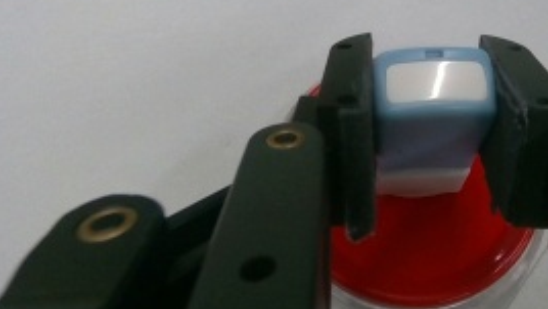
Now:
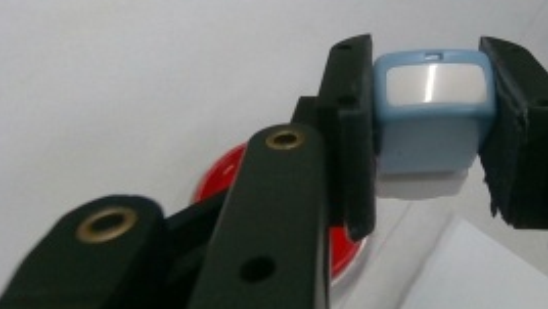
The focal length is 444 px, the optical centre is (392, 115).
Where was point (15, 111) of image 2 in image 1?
[64, 10]
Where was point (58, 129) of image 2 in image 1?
[113, 36]
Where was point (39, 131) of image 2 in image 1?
[91, 38]
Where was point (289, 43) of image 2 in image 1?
out of view
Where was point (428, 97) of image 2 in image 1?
moved
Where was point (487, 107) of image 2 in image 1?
moved
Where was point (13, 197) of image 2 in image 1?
[52, 123]
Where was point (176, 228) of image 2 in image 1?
on the gripper
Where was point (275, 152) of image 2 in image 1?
on the gripper
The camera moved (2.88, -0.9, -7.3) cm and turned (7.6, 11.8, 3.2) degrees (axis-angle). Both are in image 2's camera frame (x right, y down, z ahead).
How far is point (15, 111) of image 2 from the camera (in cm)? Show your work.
Match in image 1: (64, 10)
Lens distortion: small
Without the rotation = (64, 10) rotated by (-7.6, -11.8, -3.2) degrees = (-100, 80)
Disparity in x = -100 − 15 = -115 px
Pixels from centre = -100 − 392 = -492 px
Depth = (focal length × move right − pixels from centre × move ahead) ÷ disparity = (444 × 2.88 − (-492) × (-7.3)) ÷ (-115) = (1278.72 − 3591.6) ÷ (-115) = -2312.88 ÷ (-115) = 20.1 cm
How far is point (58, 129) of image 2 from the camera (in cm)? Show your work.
Match in image 1: (113, 36)
Lens distortion: small
Without the rotation = (113, 36) rotated by (-7.6, -11.8, -3.2) degrees = (-34, 108)
Disparity in x = -34 − 58 = -92 px
Pixels from centre = -34 − 392 = -426 px
Depth = (focal length × move right − pixels from centre × move ahead) ÷ disparity = (444 × 2.88 − (-426) × (-7.3)) ÷ (-92) = (1278.72 − 3109.8) ÷ (-92) = -1831.08 ÷ (-92) = 19.9 cm
